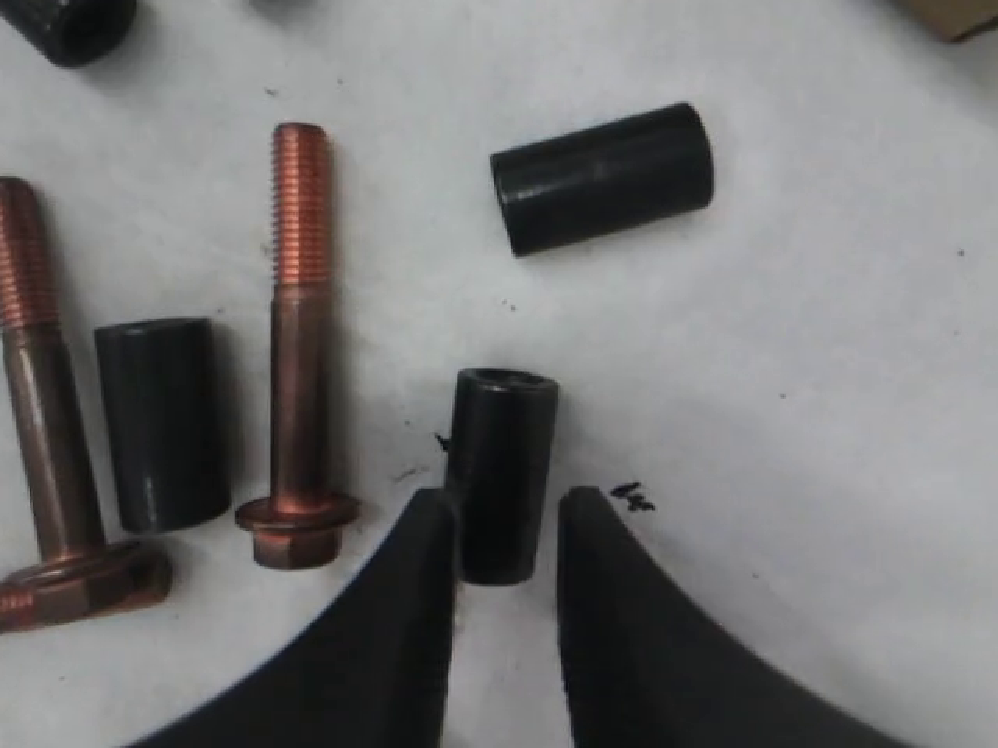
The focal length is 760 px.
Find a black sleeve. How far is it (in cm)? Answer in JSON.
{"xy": [502, 460], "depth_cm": 12.5}
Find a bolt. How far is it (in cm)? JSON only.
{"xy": [295, 329], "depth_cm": 13.1}
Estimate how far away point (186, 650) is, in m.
0.147
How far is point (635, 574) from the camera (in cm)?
9.0
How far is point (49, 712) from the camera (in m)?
0.147
